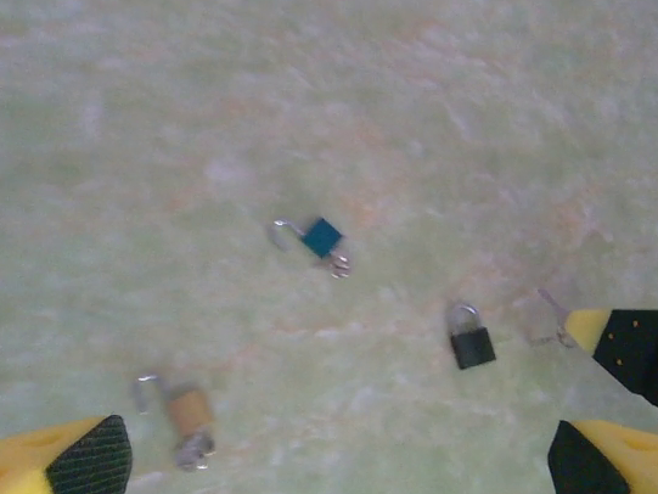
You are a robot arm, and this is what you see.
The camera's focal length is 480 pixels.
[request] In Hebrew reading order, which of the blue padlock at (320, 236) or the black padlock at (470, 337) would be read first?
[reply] the black padlock
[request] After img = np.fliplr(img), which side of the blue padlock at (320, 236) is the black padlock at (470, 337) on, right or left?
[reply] left
